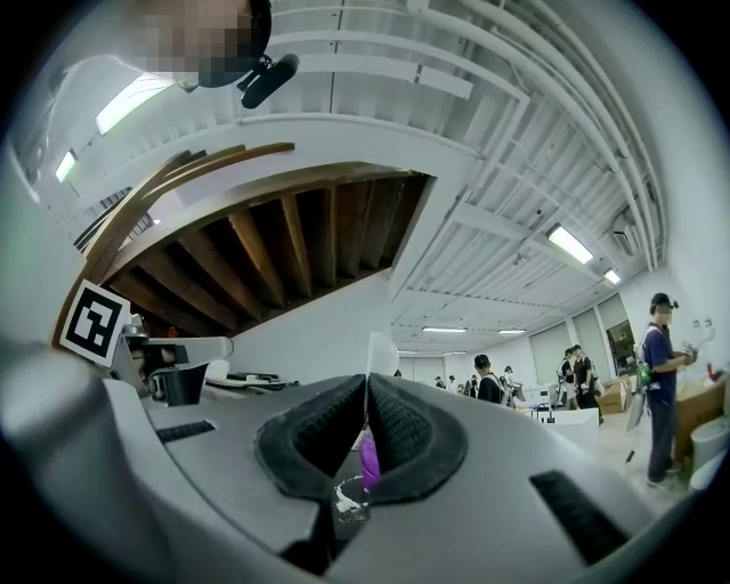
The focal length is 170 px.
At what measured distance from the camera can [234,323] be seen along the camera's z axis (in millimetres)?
1443

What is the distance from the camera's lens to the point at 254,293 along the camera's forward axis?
4.522ft

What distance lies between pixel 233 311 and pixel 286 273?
70.2cm

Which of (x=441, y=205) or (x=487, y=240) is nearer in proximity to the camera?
(x=441, y=205)

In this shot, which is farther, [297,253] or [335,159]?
[297,253]

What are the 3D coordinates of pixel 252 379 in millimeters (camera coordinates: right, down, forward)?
(-449, 341, 551)

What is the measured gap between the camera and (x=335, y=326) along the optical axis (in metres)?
1.765

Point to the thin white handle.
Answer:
[374,357]

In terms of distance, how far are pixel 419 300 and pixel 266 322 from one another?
253.1cm

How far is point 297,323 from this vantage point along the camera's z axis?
1.684 metres

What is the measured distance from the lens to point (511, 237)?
145.9 centimetres

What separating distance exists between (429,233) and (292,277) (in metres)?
1.299

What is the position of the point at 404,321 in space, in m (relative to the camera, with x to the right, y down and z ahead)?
(0.899, 0.737, 4.189)

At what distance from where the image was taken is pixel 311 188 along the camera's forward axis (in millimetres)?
787

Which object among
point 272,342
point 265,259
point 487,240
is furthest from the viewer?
point 487,240

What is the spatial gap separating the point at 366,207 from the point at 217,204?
35.69 inches

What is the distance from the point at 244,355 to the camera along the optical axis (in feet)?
4.712

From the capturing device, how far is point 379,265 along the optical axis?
211.1 centimetres
